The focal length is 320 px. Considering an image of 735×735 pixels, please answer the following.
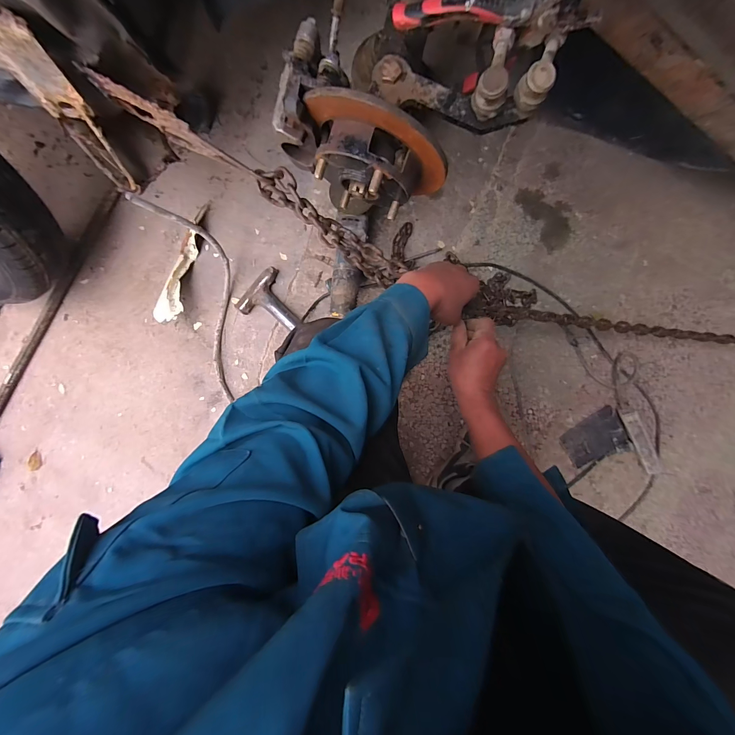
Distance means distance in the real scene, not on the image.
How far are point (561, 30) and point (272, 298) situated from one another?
58.0cm

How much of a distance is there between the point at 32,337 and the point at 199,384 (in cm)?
48.3

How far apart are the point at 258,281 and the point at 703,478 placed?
1.205 m

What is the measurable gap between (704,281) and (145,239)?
1.302 metres

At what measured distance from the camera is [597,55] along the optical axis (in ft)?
1.849

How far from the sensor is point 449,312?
455 mm

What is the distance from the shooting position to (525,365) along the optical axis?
0.748 m

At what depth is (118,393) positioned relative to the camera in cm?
81.1

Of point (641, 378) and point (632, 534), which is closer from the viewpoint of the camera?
point (632, 534)

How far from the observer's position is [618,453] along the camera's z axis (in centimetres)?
78.7

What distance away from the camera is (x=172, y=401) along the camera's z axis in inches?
30.80

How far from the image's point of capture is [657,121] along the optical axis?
0.651 meters

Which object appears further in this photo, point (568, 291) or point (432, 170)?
point (568, 291)

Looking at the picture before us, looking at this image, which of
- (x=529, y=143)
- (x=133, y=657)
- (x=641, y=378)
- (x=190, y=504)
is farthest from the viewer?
(x=641, y=378)

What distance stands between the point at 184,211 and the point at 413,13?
618mm

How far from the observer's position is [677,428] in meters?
0.784

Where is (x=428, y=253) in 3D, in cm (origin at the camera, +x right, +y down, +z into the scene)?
(13.4, -25.1, 70.6)

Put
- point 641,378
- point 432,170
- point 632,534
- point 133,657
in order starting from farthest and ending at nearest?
point 641,378, point 632,534, point 432,170, point 133,657

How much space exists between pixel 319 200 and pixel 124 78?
0.345 metres

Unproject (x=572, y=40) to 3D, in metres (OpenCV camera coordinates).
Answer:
(0.359, -0.572, 0.561)

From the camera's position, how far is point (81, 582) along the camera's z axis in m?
0.149

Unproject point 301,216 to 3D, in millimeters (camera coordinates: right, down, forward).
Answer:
(-96, -220, 466)

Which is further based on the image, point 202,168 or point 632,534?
point 202,168
